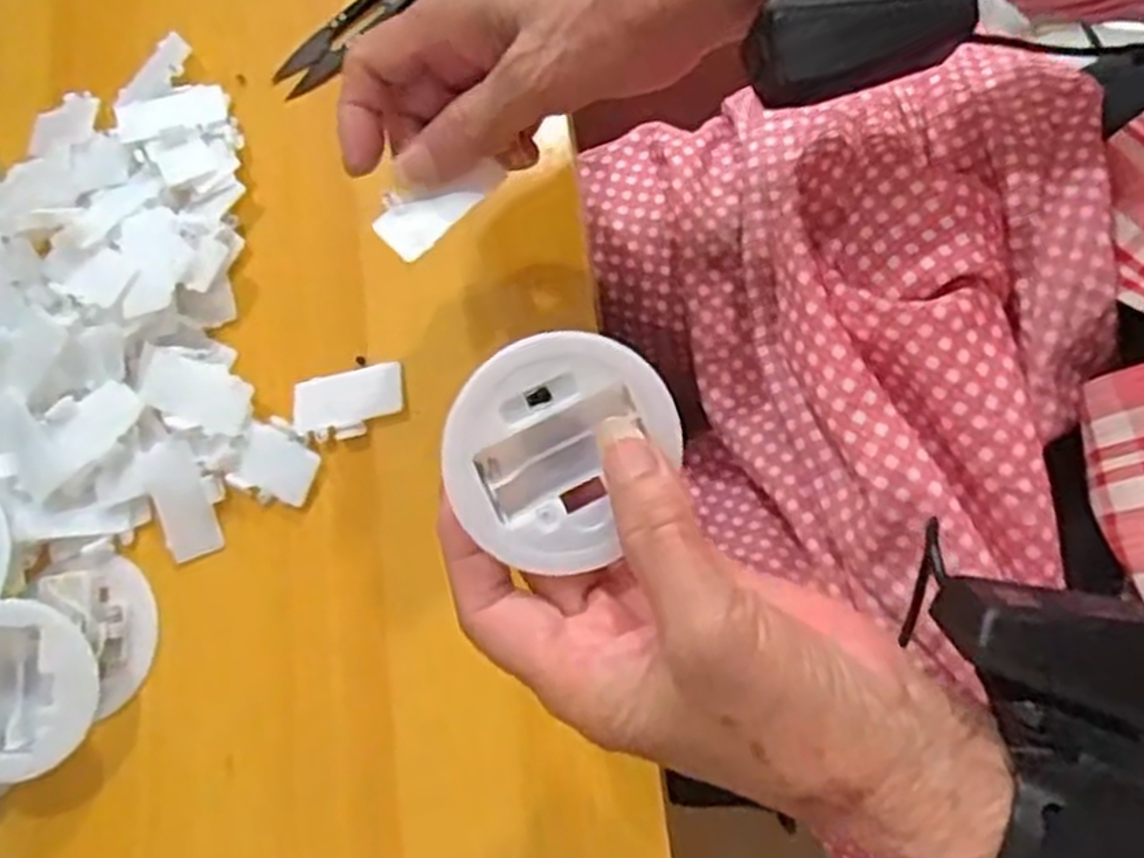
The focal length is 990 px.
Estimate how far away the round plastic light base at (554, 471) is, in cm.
28.7
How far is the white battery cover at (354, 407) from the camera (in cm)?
41.3
